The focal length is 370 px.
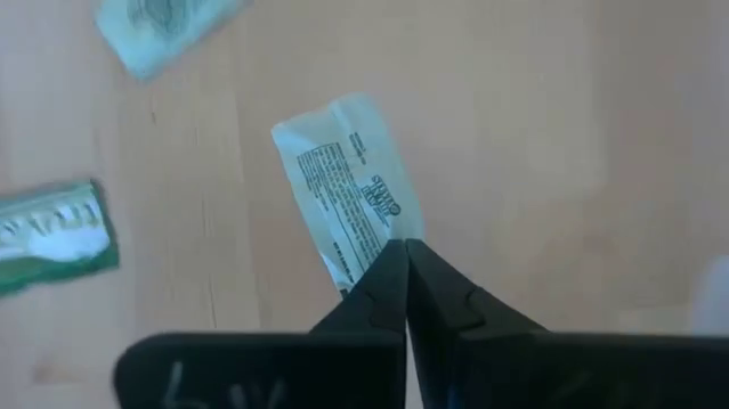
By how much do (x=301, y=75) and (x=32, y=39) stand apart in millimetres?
111

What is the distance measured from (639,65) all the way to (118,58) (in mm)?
214

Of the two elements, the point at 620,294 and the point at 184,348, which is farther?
the point at 620,294

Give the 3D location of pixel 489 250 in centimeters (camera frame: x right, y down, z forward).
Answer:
(5.1, 1.9, 15.1)

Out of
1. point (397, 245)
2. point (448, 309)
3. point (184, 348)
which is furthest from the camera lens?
point (397, 245)

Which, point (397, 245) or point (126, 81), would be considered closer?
point (397, 245)

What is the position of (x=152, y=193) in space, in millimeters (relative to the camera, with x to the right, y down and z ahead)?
(-87, -5, 150)

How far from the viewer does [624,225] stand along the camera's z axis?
0.494 ft

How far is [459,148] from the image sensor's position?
151 mm

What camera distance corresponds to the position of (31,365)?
5.91 inches

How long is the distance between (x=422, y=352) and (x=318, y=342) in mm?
51

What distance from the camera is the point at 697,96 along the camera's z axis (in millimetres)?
151

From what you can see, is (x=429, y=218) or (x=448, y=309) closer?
(x=448, y=309)

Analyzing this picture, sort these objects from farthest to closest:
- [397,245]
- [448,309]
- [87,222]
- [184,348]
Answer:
[87,222] → [397,245] → [448,309] → [184,348]

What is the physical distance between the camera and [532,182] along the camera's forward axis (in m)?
0.15

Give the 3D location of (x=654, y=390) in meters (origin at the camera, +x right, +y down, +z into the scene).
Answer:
(0.028, 0.018, 0.035)

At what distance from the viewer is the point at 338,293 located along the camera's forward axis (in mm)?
150

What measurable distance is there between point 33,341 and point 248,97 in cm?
13.3

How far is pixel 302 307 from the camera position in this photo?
0.494 ft

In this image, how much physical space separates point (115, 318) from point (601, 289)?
199 mm

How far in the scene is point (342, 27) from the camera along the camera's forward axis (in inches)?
5.93

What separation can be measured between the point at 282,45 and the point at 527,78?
0.10m

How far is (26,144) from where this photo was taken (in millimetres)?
150
